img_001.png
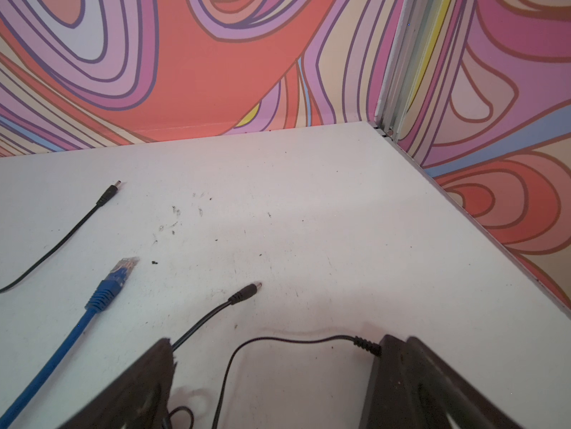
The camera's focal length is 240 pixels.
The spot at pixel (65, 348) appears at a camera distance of sixteen centimetres.
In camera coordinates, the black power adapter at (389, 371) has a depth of thirteen centimetres.
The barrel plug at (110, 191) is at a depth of twenty-seven centimetres.
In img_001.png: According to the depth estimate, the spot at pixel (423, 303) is nineteen centimetres from the camera.
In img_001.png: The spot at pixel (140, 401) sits seven centimetres from the camera.
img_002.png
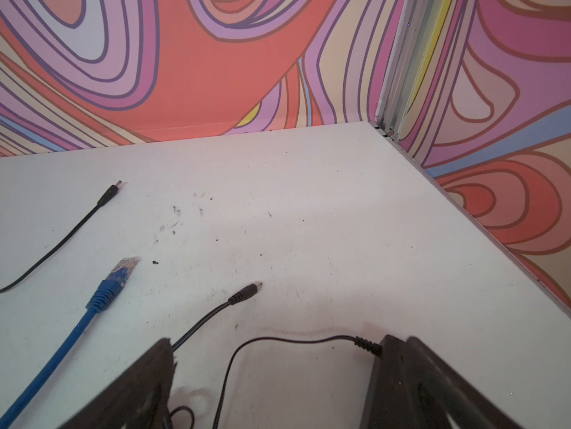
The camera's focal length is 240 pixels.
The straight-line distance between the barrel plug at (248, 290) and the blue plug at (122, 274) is eleven centimetres.
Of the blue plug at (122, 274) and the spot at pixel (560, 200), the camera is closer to the blue plug at (122, 274).
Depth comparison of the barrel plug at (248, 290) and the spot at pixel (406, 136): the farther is the spot at pixel (406, 136).
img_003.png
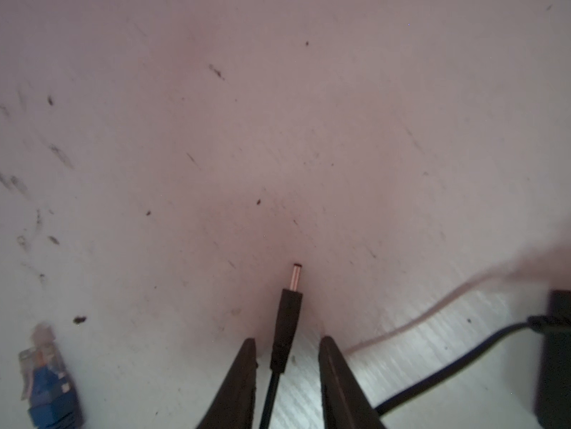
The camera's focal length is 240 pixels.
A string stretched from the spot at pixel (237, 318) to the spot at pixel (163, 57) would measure ten centimetres.
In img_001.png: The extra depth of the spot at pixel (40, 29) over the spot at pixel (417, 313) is eleven centimetres.
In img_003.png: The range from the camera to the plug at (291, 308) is nine centimetres.
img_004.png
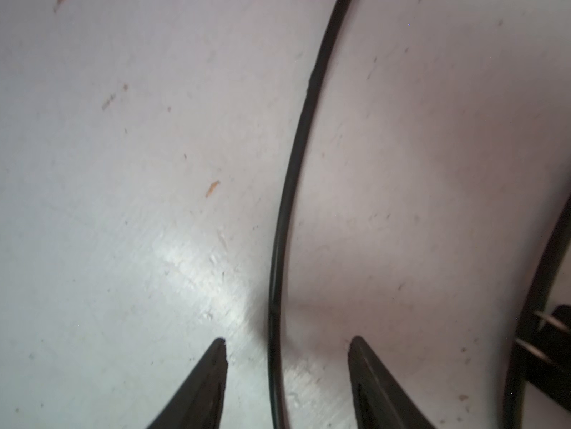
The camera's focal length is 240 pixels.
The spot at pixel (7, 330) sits thirteen centimetres from the camera.
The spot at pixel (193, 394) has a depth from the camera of seven centimetres.
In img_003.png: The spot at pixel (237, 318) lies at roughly ten centimetres from the camera.
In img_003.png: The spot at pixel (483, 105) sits nine centimetres from the camera.
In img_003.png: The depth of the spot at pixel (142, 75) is ten centimetres.
